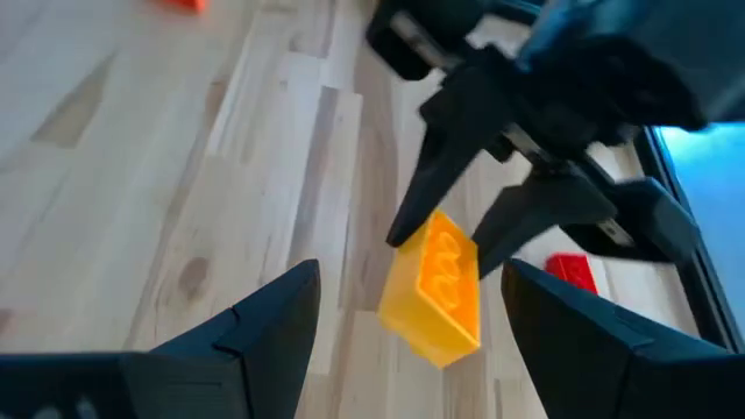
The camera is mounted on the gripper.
The lateral move that lines the hand up with the orange block at column 438, row 310 is 0.9 cm to the right.
Measured left/right from the fingertips, the red block at column 567, row 265 sits 16.8 cm to the right.
The along-axis distance from the fingertips to the orange block at column 438, row 310 works out to 0.9 cm.
To be aimed dead at the orange block at column 438, row 310, I should move in my camera view down.
